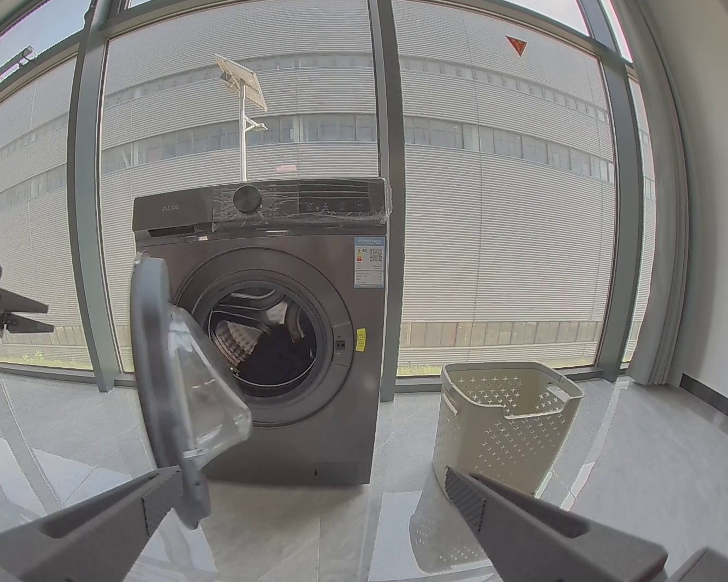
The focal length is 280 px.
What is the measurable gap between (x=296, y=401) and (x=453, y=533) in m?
0.543

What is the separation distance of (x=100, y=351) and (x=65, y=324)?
417 millimetres

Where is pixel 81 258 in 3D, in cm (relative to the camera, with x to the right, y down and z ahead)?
(-129.4, -20.1, 93.2)

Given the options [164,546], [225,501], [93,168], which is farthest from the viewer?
[93,168]

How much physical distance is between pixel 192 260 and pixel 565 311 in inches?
68.02

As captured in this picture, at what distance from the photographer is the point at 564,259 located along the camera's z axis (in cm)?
137.4

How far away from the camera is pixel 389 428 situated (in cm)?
103.7

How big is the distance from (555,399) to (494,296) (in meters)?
0.648

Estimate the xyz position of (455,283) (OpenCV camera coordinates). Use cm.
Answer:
(41.3, -3.9, 129.6)

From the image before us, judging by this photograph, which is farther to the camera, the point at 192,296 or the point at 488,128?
the point at 488,128

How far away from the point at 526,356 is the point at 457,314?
1.718ft

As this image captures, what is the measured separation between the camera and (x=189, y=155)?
42.66 inches

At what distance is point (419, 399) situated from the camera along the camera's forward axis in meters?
1.269

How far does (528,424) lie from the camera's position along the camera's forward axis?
62.5 cm

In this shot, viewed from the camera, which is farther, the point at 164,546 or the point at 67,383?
the point at 67,383

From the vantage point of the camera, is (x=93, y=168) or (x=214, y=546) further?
(x=93, y=168)

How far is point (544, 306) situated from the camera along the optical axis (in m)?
1.400

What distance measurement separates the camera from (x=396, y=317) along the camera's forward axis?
46.33 inches

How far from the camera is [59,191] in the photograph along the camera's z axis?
3.129 ft

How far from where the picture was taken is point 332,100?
114.7cm

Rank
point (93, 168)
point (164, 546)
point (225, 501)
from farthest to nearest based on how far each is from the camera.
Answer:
point (93, 168), point (225, 501), point (164, 546)

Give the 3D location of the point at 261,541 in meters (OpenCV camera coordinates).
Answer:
(-0.222, 0.605, 0.495)

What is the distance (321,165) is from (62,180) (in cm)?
139.6
